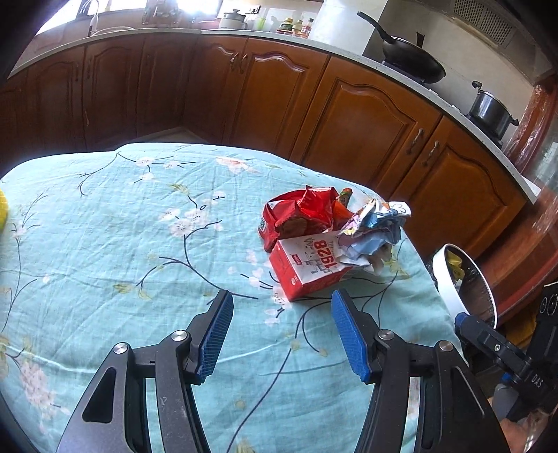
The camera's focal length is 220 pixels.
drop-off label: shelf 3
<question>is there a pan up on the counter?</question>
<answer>yes, there's a black pan with a long handle up there.</answer>
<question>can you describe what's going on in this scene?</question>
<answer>it's a kitchen with dark wooden cabinets and a table covered in a light blue flowered cloth. a few crumpled wrappers and a red and grey box are piled together on the table, and there are pots and pans up on the counter. black gripper fingers reach in from the bottom of the view.</answer>
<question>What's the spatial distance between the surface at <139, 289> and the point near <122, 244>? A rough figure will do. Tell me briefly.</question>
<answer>Somewhere around 2 inches.</answer>
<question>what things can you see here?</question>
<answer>i can see a flowered cloth, a red and grey box, some crumpled wrappers, a white bin, wooden cabinets, a black pan, a couple of pots and black gripper fingers.</answer>
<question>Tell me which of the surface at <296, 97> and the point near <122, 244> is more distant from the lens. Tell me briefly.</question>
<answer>The surface at <296, 97>.</answer>
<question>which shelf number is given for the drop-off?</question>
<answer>it's shelf 3.</answer>
